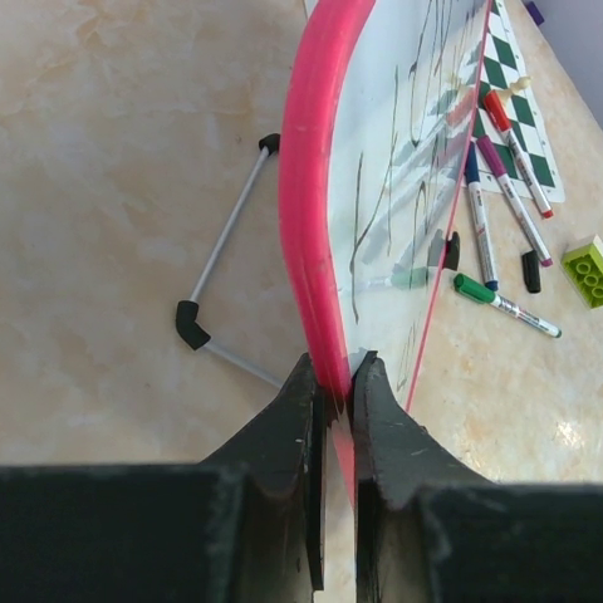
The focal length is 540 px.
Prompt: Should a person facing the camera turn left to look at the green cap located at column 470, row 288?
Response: yes

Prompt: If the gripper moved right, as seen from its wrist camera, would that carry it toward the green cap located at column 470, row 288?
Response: yes

